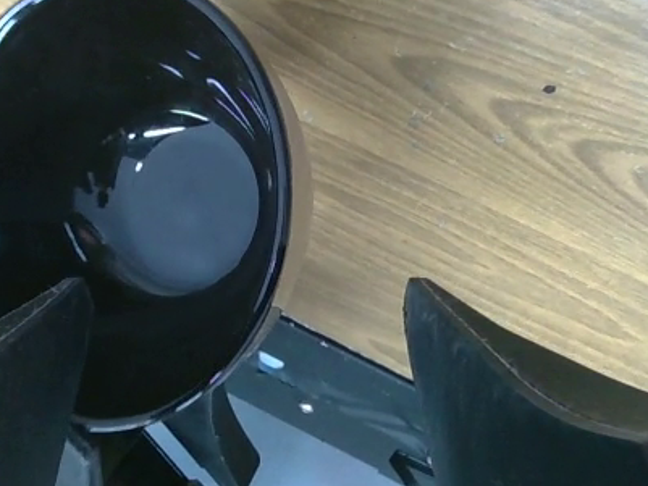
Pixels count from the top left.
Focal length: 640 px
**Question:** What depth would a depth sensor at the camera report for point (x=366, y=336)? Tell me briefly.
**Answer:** Around 0.345 m.

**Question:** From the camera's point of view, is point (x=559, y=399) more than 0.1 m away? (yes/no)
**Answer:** no

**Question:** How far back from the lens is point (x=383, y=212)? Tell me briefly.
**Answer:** I'd say 0.268 m.

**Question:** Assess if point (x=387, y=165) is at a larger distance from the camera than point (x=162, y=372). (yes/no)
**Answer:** yes

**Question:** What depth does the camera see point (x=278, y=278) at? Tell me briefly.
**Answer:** It's roughly 0.136 m from the lens.

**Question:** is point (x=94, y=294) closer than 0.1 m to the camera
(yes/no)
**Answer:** no

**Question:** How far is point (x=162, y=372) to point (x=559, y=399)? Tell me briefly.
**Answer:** My estimate is 0.106 m.

